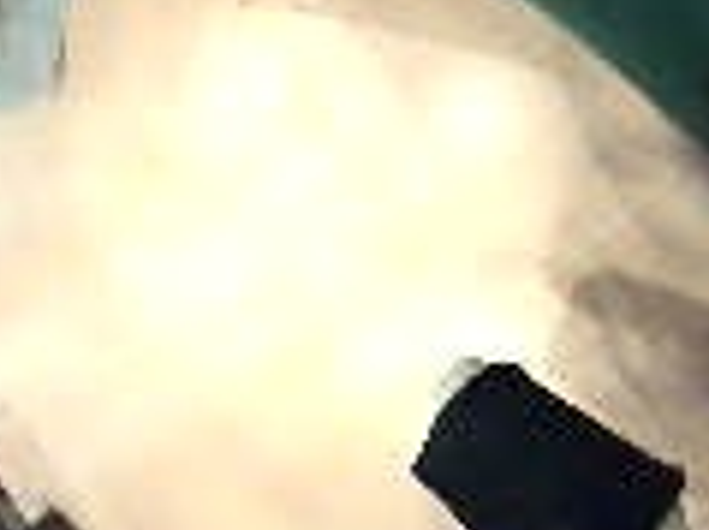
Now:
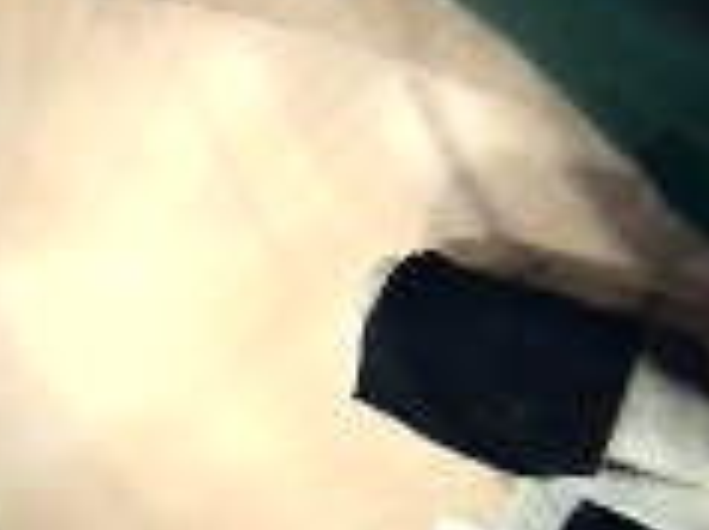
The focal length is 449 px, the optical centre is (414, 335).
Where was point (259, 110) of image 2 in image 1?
[404, 118]
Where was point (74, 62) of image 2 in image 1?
[205, 72]
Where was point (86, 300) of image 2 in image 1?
[215, 289]
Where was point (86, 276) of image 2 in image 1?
[217, 267]
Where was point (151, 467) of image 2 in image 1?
[270, 441]
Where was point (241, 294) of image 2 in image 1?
[382, 276]
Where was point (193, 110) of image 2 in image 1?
[339, 117]
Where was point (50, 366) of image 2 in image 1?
[167, 353]
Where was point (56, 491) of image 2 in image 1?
[155, 474]
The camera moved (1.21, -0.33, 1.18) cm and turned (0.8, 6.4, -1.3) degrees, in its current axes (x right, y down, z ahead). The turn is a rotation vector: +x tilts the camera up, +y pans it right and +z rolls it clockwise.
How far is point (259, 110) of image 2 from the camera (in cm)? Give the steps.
Same point in image 1: (404, 118)
Lens distortion: too large to triangulate
Estimated depth ≈ 5.2 cm
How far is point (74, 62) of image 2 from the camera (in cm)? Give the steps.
Same point in image 1: (205, 72)
Lens distortion: too large to triangulate
Estimated depth ≈ 5.8 cm
